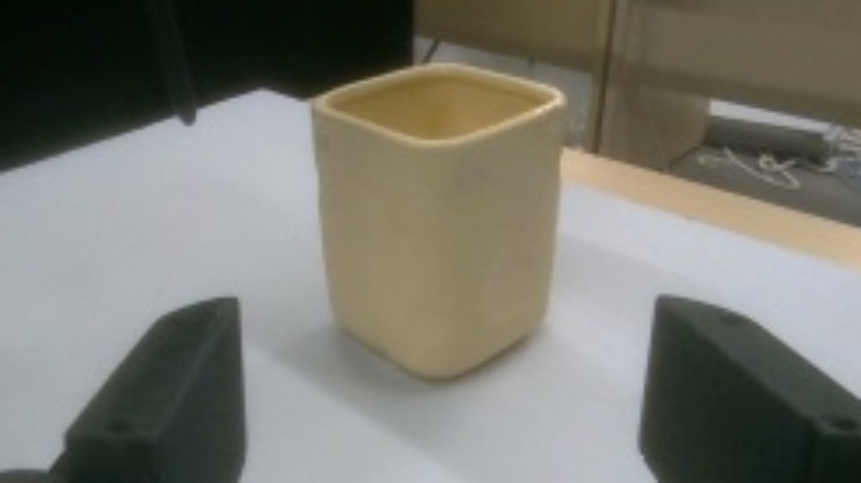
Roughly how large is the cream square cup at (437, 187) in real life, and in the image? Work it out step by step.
True size: about 13.5 cm
Edge pixels: (437, 68), (437, 376)
Apparent size = 376 - 68 = 308 px
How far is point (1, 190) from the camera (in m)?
0.506
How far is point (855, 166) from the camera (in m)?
2.054
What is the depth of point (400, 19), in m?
1.312
